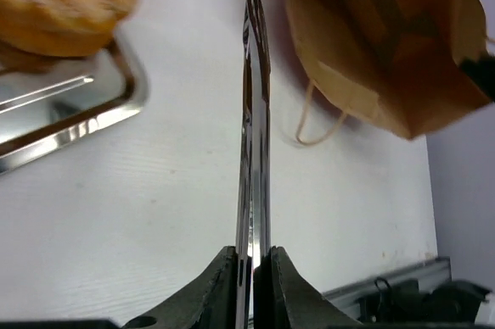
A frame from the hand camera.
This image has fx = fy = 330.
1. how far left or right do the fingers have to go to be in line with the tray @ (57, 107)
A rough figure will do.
17 centimetres to the left, roughly.
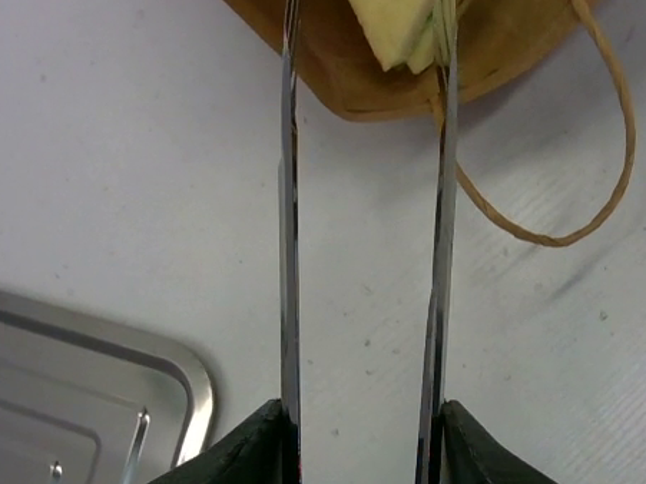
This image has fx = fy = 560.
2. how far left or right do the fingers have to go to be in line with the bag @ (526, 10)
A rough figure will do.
6 centimetres to the right, roughly.
